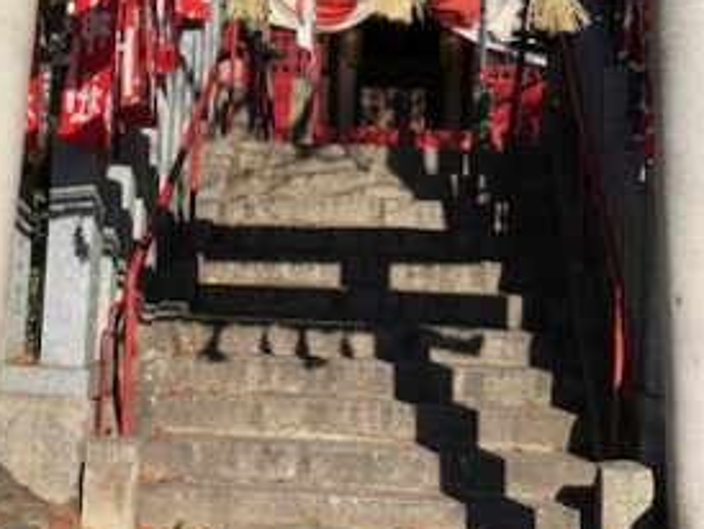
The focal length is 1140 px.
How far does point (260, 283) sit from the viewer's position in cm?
854

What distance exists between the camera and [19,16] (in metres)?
4.95

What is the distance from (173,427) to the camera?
7.21m

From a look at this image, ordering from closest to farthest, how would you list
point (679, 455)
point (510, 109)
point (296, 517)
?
1. point (679, 455)
2. point (296, 517)
3. point (510, 109)

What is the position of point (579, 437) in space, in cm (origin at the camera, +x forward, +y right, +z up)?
(703, 137, -104)

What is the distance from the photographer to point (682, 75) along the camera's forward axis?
468cm

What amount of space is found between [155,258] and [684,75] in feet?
15.8

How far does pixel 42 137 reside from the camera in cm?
800

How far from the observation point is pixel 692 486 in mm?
4629

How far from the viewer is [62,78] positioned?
24.6 feet

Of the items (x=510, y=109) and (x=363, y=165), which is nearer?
(x=363, y=165)

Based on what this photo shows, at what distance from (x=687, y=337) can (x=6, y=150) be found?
9.74ft

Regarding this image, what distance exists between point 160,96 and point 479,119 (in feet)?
24.4

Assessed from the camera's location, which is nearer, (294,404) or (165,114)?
(294,404)

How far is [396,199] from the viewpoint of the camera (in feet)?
30.4

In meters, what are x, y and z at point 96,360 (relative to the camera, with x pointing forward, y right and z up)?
(7.02, -1.55, -0.58)

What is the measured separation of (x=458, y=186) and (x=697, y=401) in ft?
16.6

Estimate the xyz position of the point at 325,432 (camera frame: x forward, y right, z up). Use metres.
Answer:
(7.14, -0.17, -1.02)

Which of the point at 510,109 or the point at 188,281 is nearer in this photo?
the point at 188,281

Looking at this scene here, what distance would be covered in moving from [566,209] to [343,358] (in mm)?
2415

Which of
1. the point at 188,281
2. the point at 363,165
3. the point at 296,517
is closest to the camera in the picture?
the point at 296,517

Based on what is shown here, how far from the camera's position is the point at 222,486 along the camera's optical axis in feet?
21.8

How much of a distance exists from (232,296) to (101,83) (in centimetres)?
218
